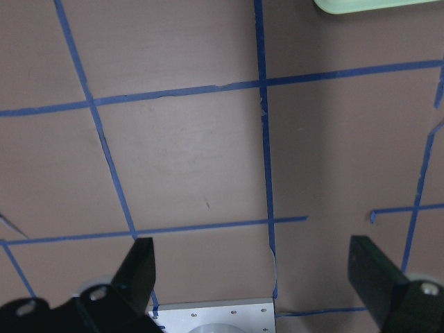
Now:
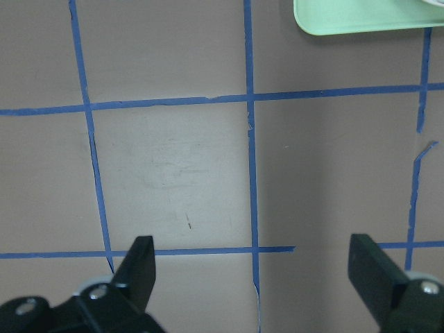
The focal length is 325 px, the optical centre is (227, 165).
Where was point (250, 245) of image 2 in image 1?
[265, 217]
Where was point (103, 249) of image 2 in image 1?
[128, 229]
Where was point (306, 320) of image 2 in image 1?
[316, 272]
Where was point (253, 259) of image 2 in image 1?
[269, 229]
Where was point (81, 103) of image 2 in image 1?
[84, 99]
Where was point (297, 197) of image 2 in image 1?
[311, 174]
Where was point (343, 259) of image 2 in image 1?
[352, 223]
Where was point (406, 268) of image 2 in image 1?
[409, 228]
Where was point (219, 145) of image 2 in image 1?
[232, 132]
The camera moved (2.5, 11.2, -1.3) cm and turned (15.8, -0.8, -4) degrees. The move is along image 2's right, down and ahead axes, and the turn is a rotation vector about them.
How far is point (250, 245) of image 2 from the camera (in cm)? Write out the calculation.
Same point in image 1: (265, 217)
Lens distortion: small
Corrected for the turn = (265, 217) rotated by (-15.8, 0.8, 4) degrees = (266, 319)
Shift in y = 319 - 245 = 74 px
Pixels from centre = 319 - 165 = 154 px
Depth = (focal length * move down - pixels from centre * move ahead) / shift = (325 * 11.2 - 154 * (-1.3)) / 74 = (3640 - (-200.2)) / 74 = 3840.2 / 74 = 51.9 cm
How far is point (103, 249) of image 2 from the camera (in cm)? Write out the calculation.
Same point in image 1: (128, 229)
Lens distortion: small
Corrected for the turn = (128, 229) rotated by (-15.8, 0.8, 4) degrees = (116, 322)
Shift in y = 322 - 249 = 73 px
Pixels from centre = 322 - 165 = 157 px
Depth = (focal length * move down - pixels from centre * move ahead) / shift = (325 * 11.2 - 157 * (-1.3)) / 73 = (3640 - (-204.1)) / 73 = 3844.1 / 73 = 52.7 cm
